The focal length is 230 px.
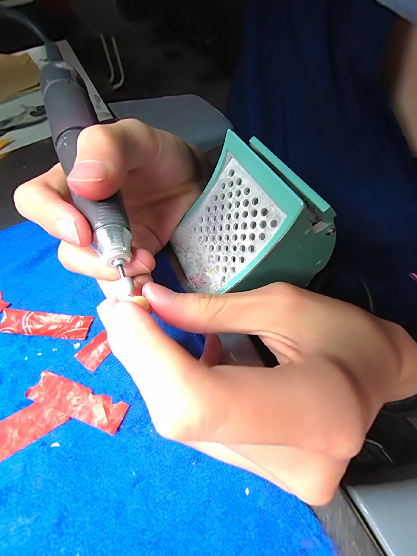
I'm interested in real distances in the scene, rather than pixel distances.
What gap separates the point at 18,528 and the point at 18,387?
0.214 ft

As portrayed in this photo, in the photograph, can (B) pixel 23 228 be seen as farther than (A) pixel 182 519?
Yes

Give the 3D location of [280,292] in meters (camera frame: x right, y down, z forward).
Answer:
(0.033, 0.007, 0.106)

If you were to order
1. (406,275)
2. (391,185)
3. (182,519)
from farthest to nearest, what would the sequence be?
(406,275)
(391,185)
(182,519)

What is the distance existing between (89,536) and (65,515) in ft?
0.050

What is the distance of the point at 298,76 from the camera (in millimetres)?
195

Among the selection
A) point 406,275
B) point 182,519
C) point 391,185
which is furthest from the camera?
point 406,275

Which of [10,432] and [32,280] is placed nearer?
[10,432]

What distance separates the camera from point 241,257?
0.496ft

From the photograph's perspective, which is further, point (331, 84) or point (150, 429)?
point (331, 84)

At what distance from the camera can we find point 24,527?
111mm

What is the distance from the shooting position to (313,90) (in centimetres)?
19.2

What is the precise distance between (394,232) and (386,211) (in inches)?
0.69

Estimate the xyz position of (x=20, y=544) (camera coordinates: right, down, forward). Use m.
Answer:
(-0.087, 0.123, 0.108)

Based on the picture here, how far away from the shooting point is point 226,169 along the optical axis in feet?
0.523

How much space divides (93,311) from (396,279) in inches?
9.88

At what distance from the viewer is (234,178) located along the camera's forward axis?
0.154 meters

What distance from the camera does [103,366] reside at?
0.480 ft

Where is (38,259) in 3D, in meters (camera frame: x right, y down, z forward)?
(-0.133, -0.015, 0.185)

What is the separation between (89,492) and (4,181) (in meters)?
0.360

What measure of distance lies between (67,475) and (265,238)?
16.4 centimetres

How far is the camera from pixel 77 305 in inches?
6.61

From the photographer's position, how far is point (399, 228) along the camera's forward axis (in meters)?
0.174
